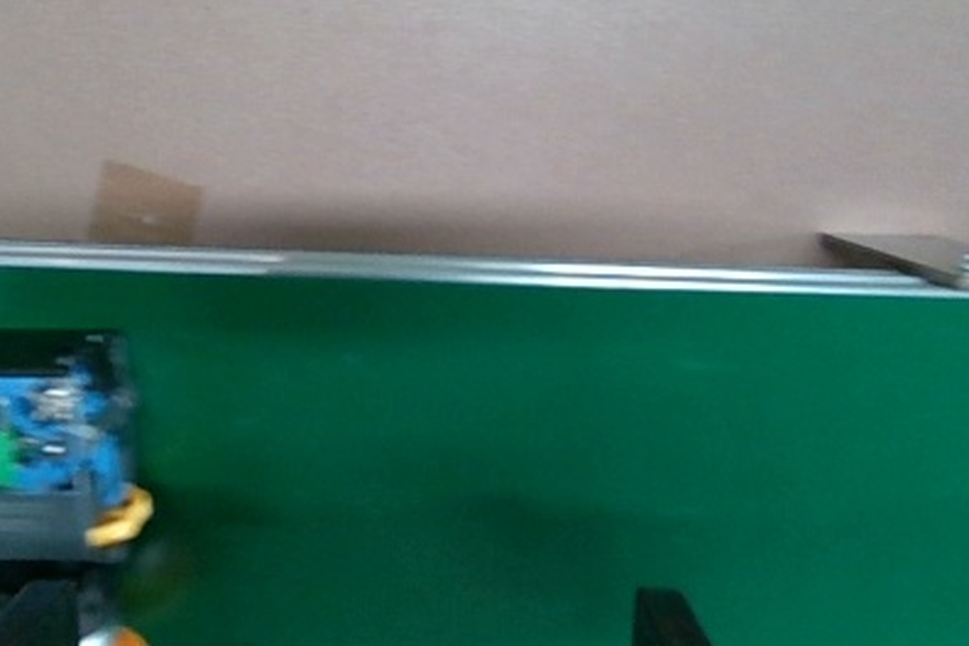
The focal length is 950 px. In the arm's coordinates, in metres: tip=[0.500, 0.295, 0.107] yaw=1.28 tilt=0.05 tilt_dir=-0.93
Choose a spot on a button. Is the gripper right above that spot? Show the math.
Button: at (18, 461)
Where the gripper would land: (380, 513)
Gap right in the picture ≈ -0.066 m
Gap up in the picture ≈ 0.022 m
Picture right, in the arm's axes = (cos(yaw), sin(yaw)) = (cos(1.28), sin(1.28)) = (0.287, 0.958)
Picture up, in the arm's axes = (-sin(yaw), cos(yaw)) = (-0.958, 0.287)
Move = gap right × picture right + gap up × picture up = -0.066 × (0.287, 0.958) + 0.022 × (-0.958, 0.287) = (-0.040, -0.057) m
New position = tip + move = (0.500, 0.295) + (-0.040, -0.057) = (0.460, 0.238) m
Length of the move = √((-0.040)² + (-0.057)²) = 0.070 m
Lined up (within 0.02 m)? 0.070 ≥ 0.02, so no
